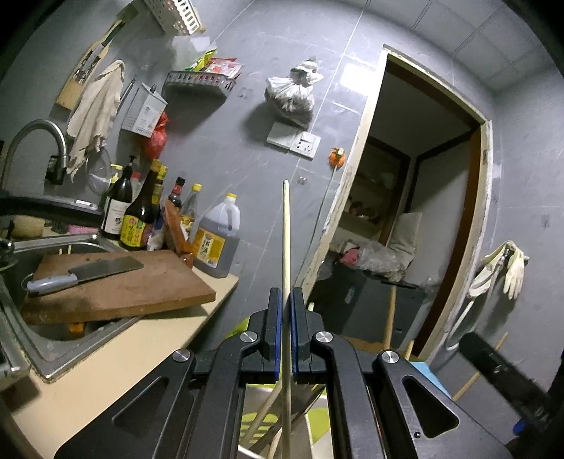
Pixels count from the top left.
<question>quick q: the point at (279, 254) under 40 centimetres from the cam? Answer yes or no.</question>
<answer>No.</answer>
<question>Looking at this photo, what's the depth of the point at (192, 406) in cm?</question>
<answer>5.1</answer>
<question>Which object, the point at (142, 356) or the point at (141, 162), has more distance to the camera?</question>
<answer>point at (141, 162)</answer>
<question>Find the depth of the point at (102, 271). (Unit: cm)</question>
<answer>31.0</answer>
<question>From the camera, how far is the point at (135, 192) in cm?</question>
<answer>55.2</answer>
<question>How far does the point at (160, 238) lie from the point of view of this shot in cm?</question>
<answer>55.8</answer>
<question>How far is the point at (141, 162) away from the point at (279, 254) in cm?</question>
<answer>61.5</answer>
